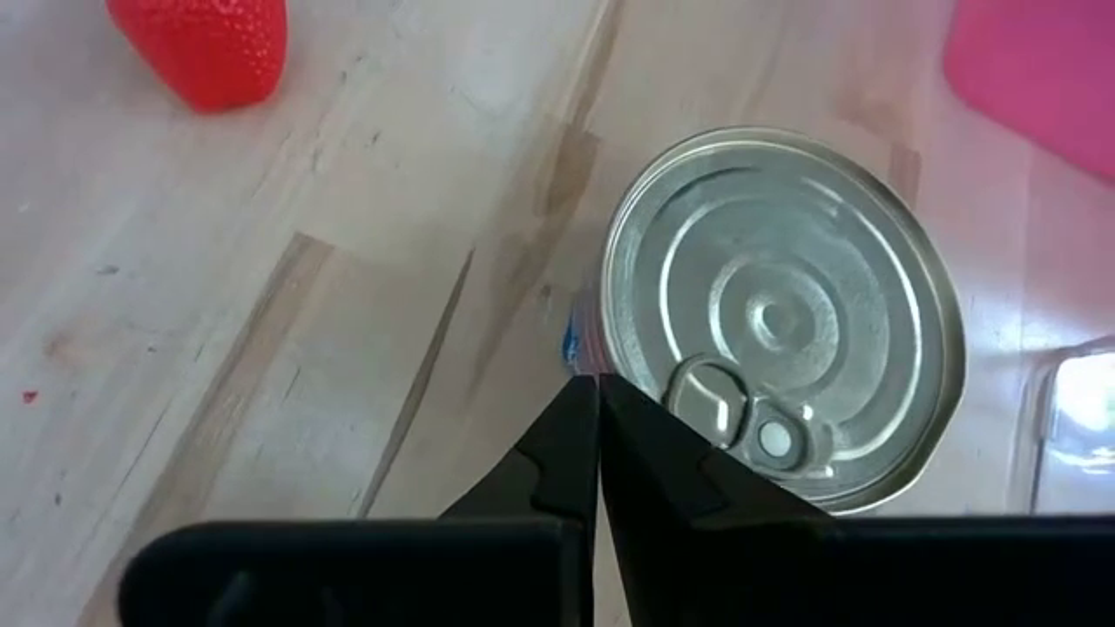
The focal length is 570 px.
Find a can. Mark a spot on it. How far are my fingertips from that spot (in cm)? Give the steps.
Where the fingertips would meet: pixel (609, 404), depth ≈ 10.9 cm
Can: pixel (769, 310), depth ≈ 12.8 cm
Forward = object depth − fingertip depth = 12.8 − 10.9 = 1.9 cm
Right of the fingertips ≈ 3.8 cm
Down from the fingertips ≈ -1.8 cm
Distance = √(forward² + right² + down²) = √(1.9² + 3.8² + (-1.8)²) = 4.6 cm
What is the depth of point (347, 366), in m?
0.14
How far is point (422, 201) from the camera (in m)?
0.16
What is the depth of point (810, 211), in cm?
13.2
